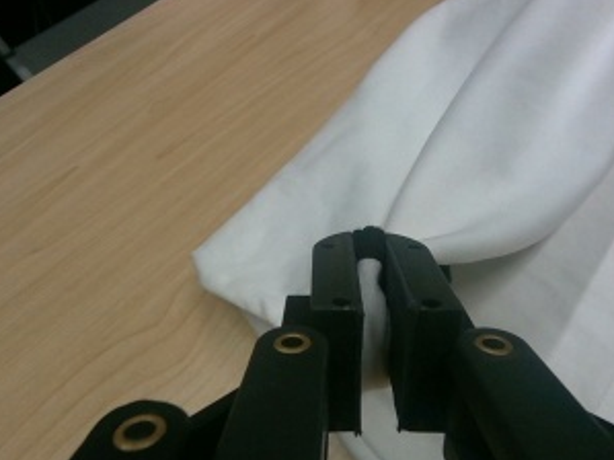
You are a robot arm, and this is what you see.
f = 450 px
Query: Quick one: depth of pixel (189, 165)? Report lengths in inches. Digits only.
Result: 10.9
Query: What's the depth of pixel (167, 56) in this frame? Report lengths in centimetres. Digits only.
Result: 39.1
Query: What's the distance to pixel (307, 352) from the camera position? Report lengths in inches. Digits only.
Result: 2.6
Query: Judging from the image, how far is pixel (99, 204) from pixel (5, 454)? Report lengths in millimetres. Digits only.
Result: 142
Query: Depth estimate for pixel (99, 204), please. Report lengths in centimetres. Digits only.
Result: 27.5
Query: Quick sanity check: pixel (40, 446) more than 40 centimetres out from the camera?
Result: No.
